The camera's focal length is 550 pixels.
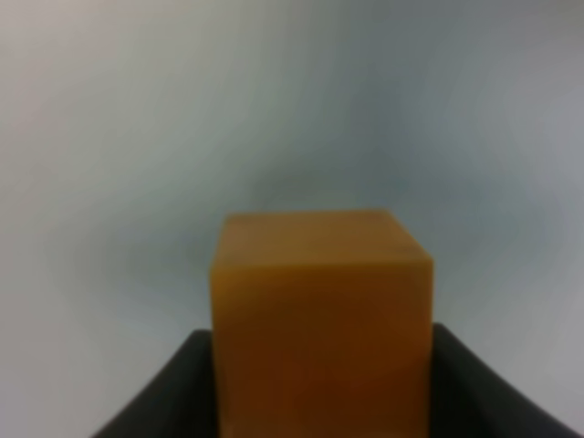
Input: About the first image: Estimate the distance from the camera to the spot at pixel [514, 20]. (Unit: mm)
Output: roughly 164 millimetres
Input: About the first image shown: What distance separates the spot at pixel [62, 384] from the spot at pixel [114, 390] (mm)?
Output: roughly 102 millimetres
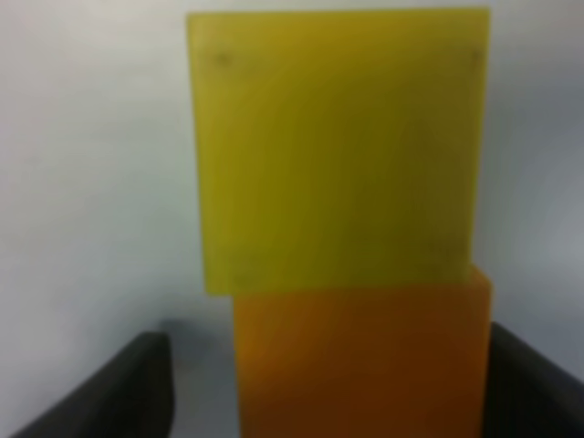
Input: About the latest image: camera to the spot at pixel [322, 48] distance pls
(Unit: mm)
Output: roughly 79 millimetres
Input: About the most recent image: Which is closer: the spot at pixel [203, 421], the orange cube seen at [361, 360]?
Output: the orange cube seen at [361, 360]
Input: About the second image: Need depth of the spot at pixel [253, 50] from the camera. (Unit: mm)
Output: roughly 79 millimetres
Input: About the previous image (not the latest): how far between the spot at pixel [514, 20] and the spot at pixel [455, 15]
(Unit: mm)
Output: roughly 19 millimetres
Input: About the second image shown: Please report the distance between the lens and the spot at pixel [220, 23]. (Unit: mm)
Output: roughly 77 millimetres
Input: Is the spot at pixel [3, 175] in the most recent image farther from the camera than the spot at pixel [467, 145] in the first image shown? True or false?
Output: false
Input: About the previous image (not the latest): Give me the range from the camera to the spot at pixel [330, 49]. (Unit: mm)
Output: roughly 156 millimetres
